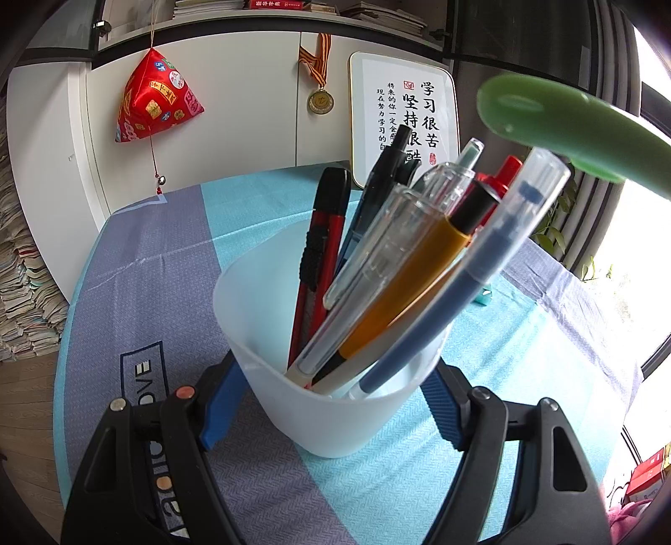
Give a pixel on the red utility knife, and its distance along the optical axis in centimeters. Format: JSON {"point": [318, 260], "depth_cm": 10}
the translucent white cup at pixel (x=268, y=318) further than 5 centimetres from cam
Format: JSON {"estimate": true}
